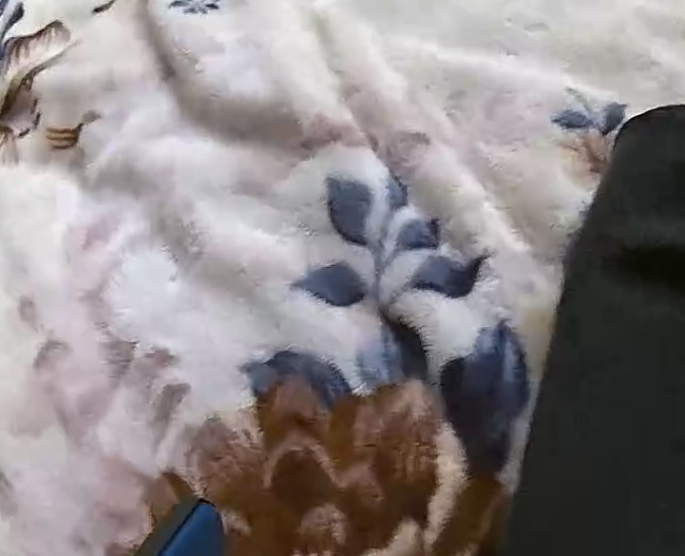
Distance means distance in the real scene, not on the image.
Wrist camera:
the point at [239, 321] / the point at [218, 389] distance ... 26 mm.
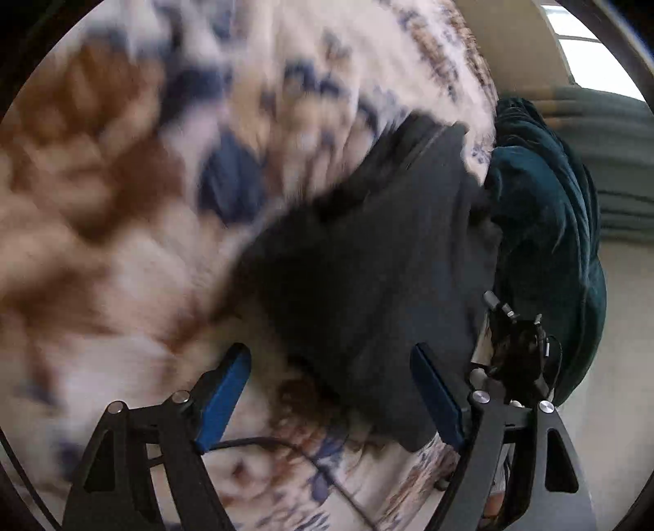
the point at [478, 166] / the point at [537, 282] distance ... 287 mm.
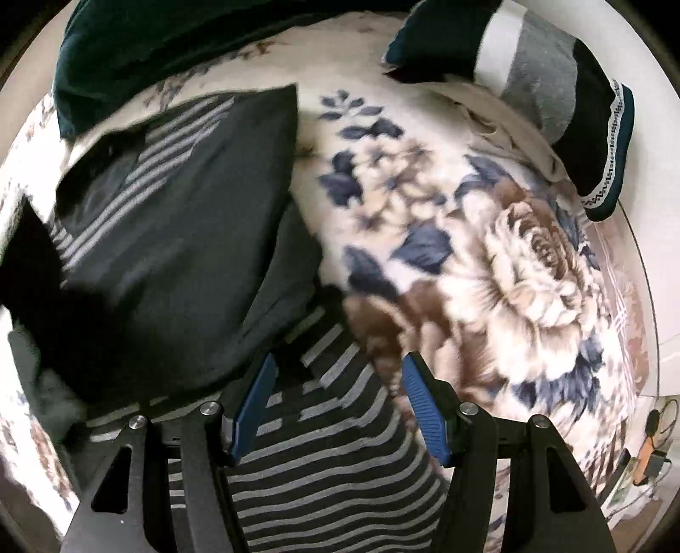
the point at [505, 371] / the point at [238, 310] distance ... 237 mm.
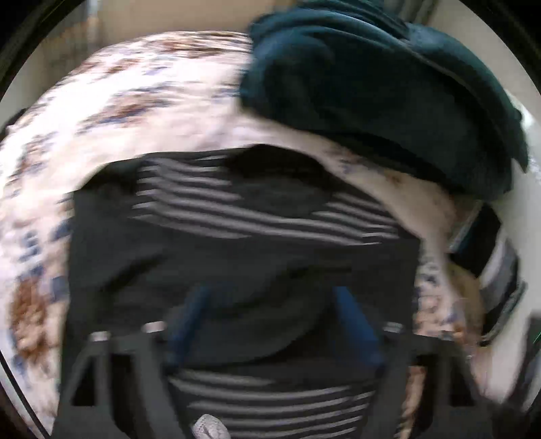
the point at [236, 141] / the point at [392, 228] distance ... 289 mm.
